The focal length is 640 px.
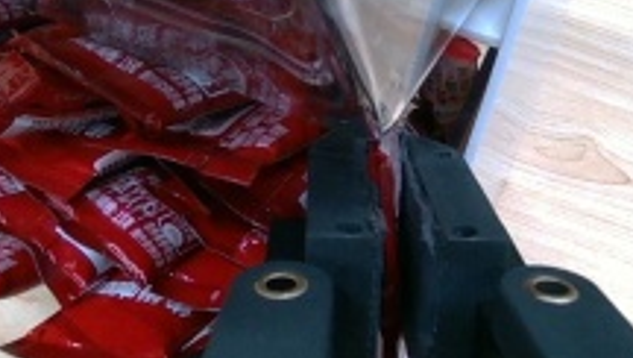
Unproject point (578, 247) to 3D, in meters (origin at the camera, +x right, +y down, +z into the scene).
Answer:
(0.095, 0.025, 0.230)

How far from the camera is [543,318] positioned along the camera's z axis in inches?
2.61

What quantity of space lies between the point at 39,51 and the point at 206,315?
0.174 ft

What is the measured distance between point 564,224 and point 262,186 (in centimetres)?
17.7

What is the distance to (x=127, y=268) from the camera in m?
0.112

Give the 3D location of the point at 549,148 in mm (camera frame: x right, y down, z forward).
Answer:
(97, -13, 262)

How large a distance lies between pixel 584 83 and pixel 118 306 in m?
0.245

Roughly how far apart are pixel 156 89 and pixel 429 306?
0.047 m

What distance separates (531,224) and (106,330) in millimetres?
175

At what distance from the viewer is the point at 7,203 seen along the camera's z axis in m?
0.120

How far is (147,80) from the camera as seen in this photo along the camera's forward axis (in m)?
0.090

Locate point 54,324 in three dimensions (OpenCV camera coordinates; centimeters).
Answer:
(-4.5, 2.5, 11.0)

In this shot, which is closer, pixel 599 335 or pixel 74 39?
pixel 599 335

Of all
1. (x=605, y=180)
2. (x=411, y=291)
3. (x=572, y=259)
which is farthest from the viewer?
(x=605, y=180)

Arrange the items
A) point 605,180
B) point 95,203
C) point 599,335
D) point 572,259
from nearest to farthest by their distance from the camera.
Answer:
1. point 599,335
2. point 95,203
3. point 572,259
4. point 605,180

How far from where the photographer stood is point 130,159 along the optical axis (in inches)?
4.85

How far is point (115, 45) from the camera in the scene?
0.098 metres

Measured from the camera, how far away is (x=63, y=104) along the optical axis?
10.4cm

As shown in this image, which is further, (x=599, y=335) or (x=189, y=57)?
(x=189, y=57)

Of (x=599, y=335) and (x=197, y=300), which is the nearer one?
(x=599, y=335)

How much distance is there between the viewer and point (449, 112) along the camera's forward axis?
0.106 metres

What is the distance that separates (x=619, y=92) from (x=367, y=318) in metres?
0.250

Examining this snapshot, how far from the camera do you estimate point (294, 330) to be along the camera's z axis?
65 millimetres
